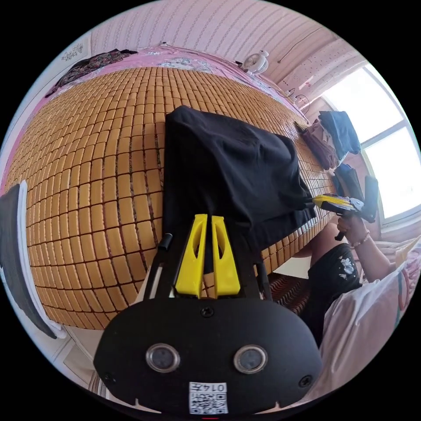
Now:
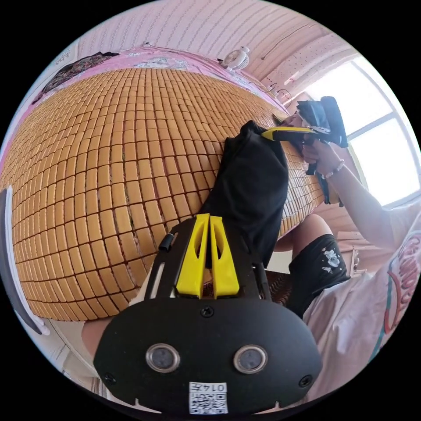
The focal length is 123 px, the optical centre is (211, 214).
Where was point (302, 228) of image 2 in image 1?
[321, 237]
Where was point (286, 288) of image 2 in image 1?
[305, 293]
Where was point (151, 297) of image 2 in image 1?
on the gripper
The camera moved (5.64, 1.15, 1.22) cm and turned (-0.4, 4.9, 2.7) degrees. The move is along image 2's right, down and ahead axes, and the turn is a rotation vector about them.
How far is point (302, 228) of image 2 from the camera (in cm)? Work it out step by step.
Match in image 1: (321, 237)
Lens distortion: too large to triangulate
Depth ≈ 36.5 cm
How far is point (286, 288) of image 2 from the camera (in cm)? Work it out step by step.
Match in image 1: (305, 293)
Lens distortion: too large to triangulate
Depth ≈ 27.3 cm
